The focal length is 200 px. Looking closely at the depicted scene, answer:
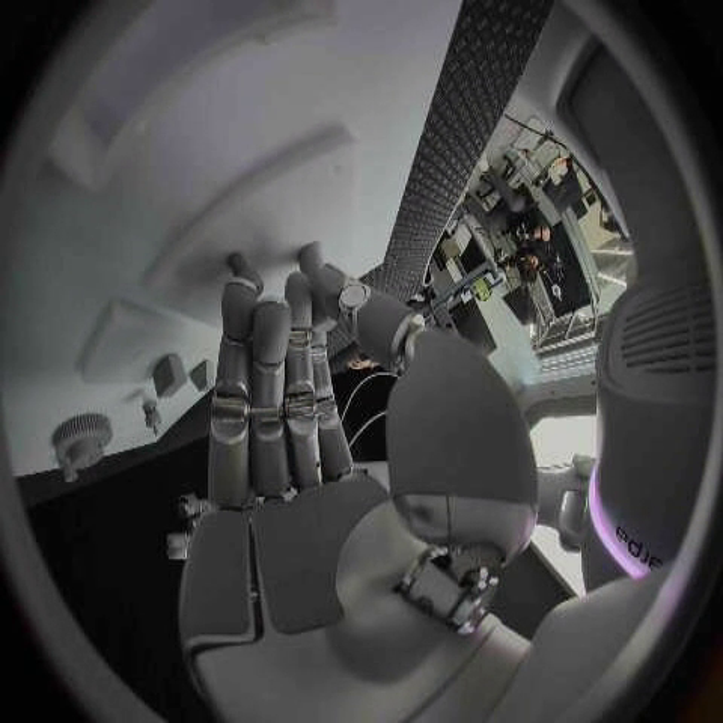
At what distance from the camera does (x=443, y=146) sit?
0.350 ft

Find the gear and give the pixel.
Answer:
(83,440)

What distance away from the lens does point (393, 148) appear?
0.089m

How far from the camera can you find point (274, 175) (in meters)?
0.067

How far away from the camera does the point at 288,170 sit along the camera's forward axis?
0.069 meters

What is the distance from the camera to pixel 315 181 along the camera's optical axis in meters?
0.083

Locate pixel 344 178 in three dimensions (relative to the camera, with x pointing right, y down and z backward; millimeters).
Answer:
(-6, -78, -92)

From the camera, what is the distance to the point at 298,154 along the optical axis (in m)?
0.065

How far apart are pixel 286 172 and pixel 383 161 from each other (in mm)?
58

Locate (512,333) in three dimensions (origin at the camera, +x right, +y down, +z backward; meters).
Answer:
(2.313, -0.318, -2.465)

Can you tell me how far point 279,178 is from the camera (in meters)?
0.069

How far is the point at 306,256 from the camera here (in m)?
0.115
